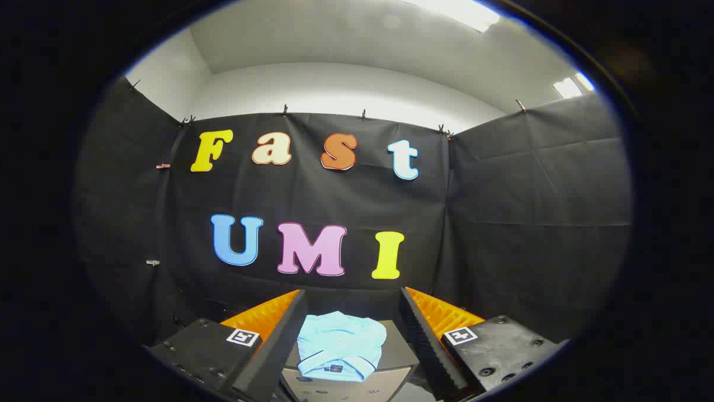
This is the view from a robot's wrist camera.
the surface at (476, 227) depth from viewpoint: 82 cm
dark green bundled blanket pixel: not in the image
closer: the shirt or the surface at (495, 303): the shirt
